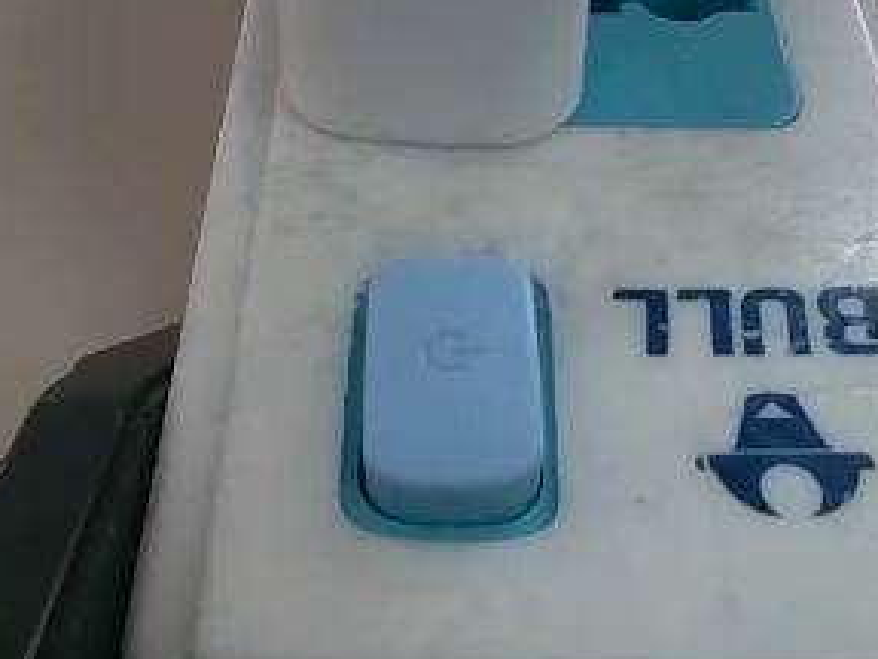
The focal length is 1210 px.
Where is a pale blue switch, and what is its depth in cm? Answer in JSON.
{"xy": [449, 382], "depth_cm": 7.5}
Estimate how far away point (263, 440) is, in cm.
7.5
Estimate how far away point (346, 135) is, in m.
0.09
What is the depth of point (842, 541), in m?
0.07
